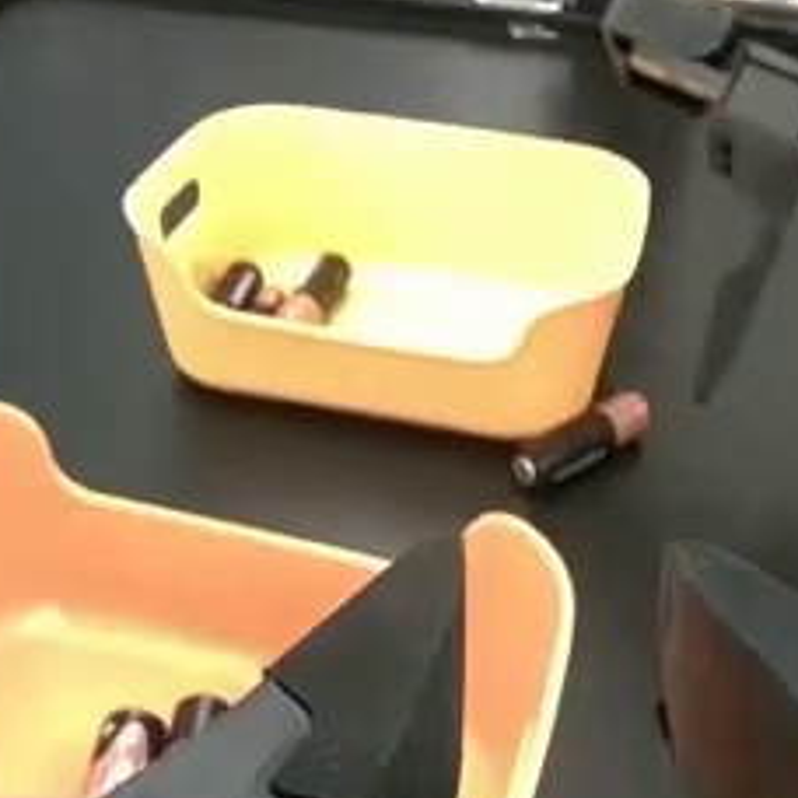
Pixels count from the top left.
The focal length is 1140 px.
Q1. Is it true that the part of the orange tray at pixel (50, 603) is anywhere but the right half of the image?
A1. yes

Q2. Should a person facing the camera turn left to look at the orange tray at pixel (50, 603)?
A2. no

